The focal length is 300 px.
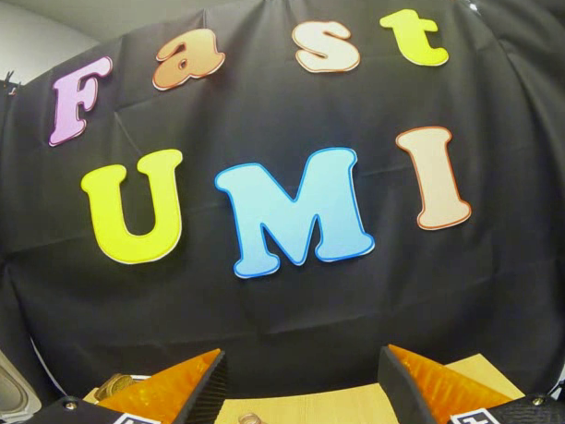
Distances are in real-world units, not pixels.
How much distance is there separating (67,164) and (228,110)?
1.728ft

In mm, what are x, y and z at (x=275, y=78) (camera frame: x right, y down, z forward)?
(-25, -420, 751)

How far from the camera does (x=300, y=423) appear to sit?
0.489m

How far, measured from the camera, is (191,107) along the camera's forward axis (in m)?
0.749

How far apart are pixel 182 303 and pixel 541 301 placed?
102.4cm

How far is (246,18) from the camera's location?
2.542 ft

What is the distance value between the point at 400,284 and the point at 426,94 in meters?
0.606

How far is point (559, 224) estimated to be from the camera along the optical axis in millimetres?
555

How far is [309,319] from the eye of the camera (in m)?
0.686

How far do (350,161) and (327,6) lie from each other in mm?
661

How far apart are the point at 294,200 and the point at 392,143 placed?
309mm

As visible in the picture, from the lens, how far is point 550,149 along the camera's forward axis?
56.3 cm

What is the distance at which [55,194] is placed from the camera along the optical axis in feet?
2.349

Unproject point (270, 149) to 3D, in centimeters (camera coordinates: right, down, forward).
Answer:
(-3.0, -17.8, 73.2)

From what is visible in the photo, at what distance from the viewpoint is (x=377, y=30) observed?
2.488 ft

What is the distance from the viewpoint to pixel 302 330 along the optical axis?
2.245ft

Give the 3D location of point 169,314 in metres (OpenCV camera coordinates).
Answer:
(-0.302, 0.300, 0.705)

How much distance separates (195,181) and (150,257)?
0.818ft
